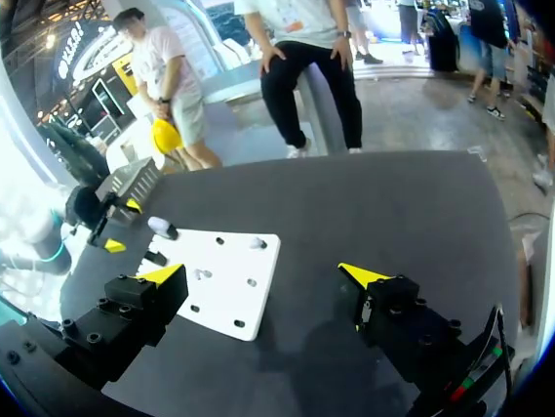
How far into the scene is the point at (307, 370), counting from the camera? 18.0 centimetres
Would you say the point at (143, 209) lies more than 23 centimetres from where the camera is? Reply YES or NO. YES
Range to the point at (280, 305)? 24.5 centimetres
